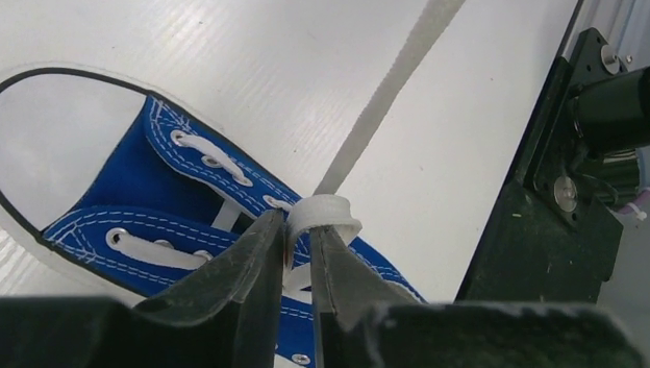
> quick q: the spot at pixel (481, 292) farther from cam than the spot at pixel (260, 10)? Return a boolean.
true
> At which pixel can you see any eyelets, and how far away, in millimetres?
(115, 238), 172mm
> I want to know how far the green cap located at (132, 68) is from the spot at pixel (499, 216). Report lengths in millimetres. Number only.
no green cap in view
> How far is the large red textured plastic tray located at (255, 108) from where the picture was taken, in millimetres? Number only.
no large red textured plastic tray in this image
